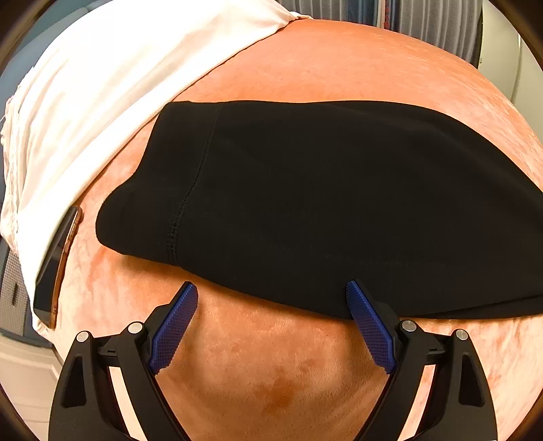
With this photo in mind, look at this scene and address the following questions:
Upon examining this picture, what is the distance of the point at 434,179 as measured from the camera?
0.438 ft

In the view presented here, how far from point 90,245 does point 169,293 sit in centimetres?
13.4

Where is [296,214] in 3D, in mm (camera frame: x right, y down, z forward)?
(16, -8, 136)

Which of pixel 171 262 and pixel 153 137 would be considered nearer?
pixel 171 262

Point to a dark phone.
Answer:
[57, 264]

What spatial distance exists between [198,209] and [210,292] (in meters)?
0.058

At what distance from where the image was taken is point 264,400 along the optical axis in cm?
9.9

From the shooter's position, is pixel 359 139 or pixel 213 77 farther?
pixel 213 77

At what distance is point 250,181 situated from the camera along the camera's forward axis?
147 mm

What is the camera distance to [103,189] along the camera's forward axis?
0.213 meters

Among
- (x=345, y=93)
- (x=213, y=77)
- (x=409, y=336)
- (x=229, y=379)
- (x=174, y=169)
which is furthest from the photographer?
(x=213, y=77)

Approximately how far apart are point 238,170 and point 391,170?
117 mm

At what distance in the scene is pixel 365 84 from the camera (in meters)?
0.267

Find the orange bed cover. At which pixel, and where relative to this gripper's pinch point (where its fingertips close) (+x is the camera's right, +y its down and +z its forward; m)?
[272, 374], offset (0.001, 0.056, -0.022)

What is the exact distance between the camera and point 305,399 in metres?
0.097

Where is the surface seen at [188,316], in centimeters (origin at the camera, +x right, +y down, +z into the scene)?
(-4.6, 4.8, 10.2)

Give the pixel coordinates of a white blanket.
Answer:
(101, 84)

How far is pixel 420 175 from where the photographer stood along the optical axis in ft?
0.445

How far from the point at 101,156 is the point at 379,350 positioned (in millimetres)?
387

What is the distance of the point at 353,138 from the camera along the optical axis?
0.149 meters
